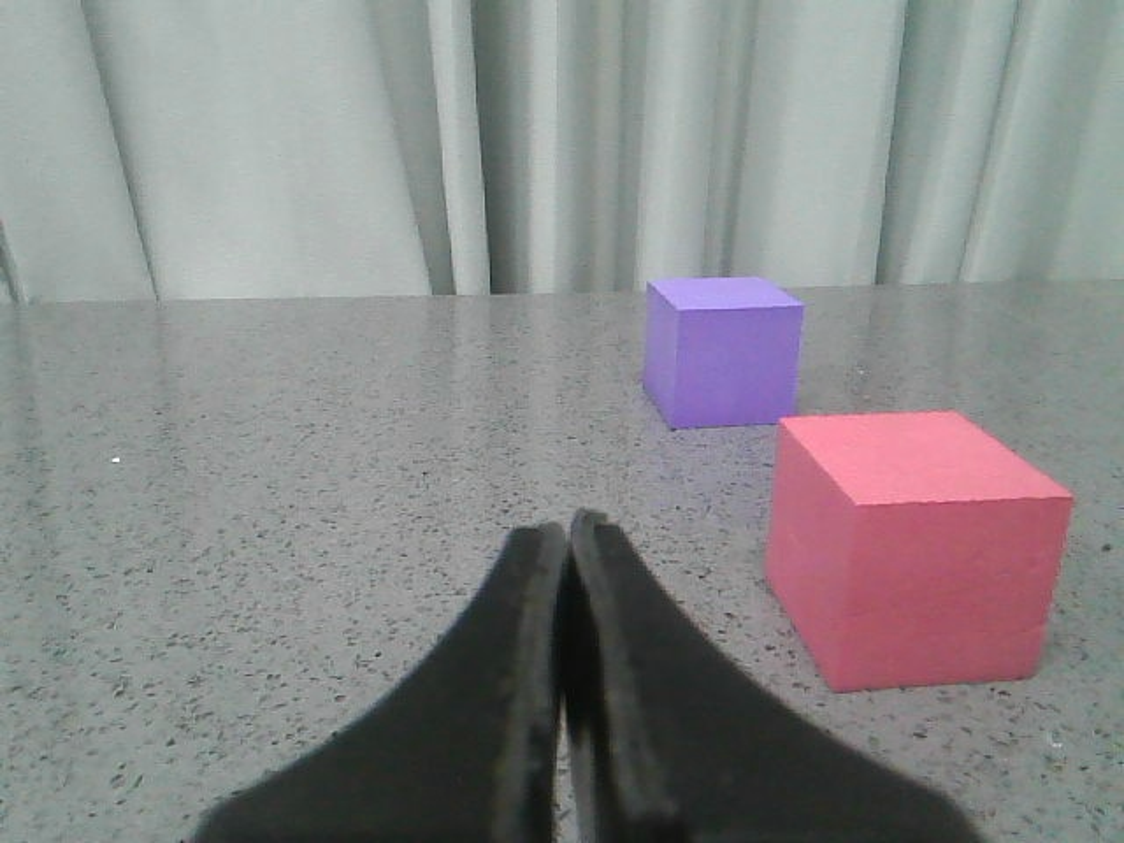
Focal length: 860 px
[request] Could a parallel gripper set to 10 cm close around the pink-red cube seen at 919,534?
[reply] yes
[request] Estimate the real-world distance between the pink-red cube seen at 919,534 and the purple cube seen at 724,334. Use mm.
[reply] 185 mm
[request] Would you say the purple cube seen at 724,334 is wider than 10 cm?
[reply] no
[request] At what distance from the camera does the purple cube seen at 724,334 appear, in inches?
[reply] 15.9 in
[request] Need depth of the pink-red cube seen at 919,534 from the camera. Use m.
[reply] 0.232 m
